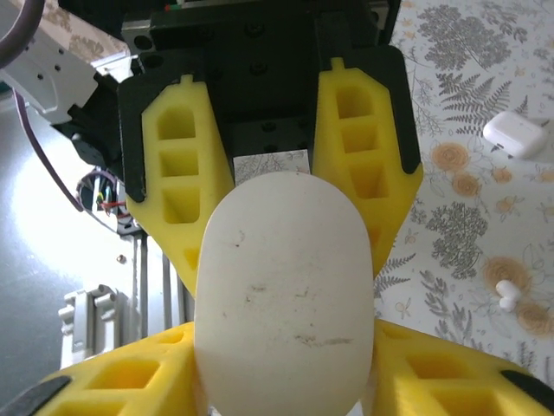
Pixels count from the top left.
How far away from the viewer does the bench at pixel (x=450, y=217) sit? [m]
around 0.363 m
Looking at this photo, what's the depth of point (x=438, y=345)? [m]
around 0.073 m
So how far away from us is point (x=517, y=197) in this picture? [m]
around 0.357 m
